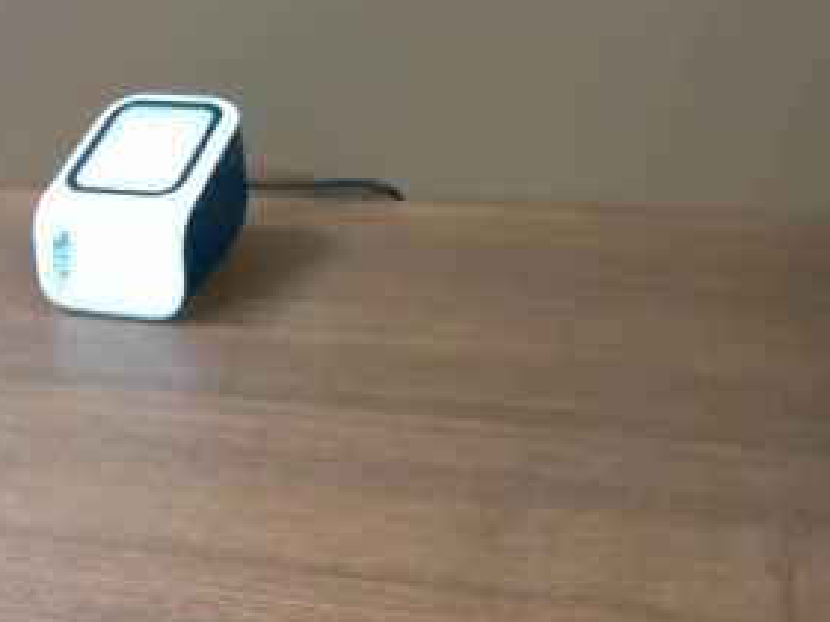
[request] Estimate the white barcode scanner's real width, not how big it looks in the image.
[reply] 11.2 cm
